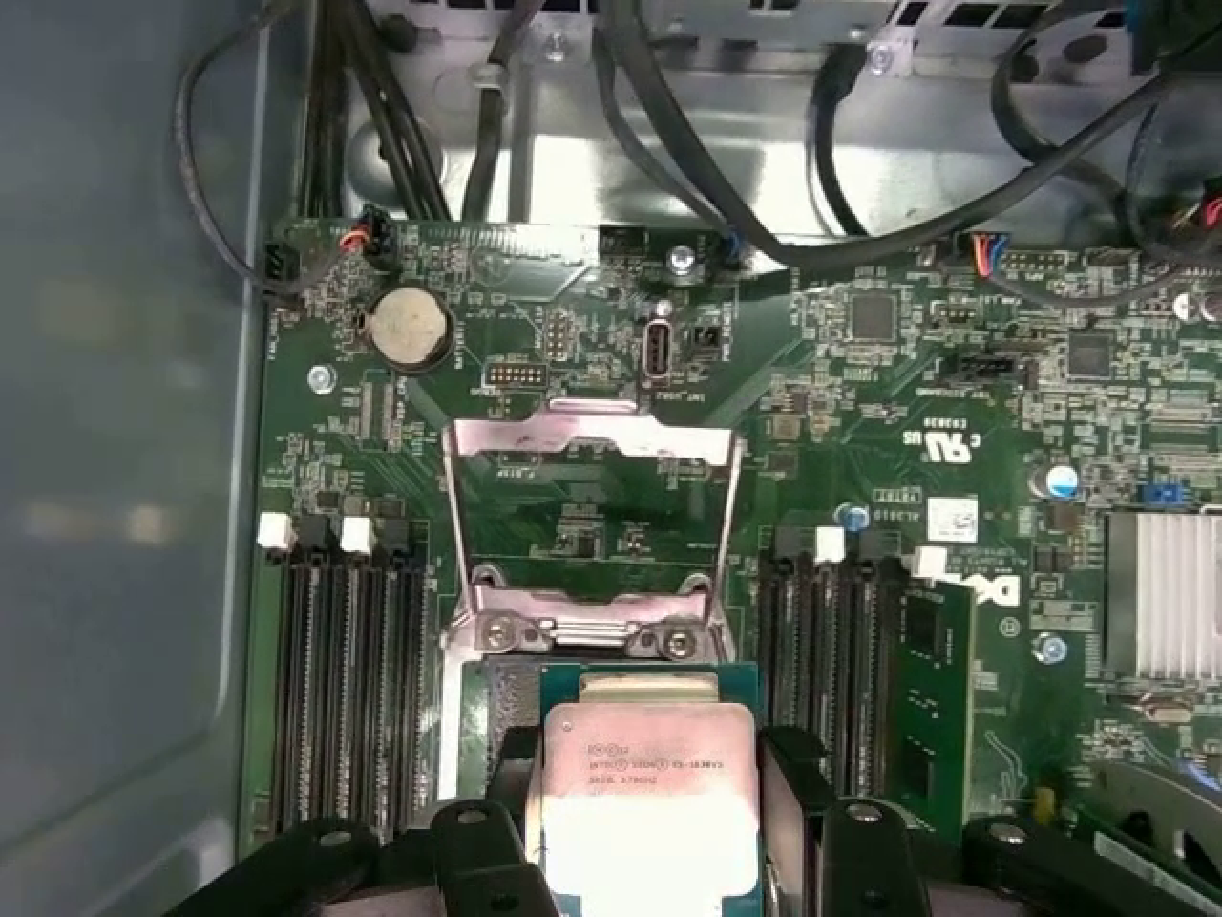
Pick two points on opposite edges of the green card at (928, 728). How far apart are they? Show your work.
Real size ≈ 5.4 cm
Endpoints: (924, 817), (937, 586)
Apparent size = √((937 - 924)² + (817 - 586)²) = 231 px
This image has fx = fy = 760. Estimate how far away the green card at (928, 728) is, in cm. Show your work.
Distance = focal length × real size / apparent size = 760 × 5.4 / 231 = 17.8 cm
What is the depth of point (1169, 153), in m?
0.212
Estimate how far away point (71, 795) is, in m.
0.140
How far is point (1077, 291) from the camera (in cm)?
20.1
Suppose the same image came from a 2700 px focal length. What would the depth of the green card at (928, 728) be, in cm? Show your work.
Distance = focal length × real size / apparent size = 2700 × 5.4 / 231 = 63.1 cm
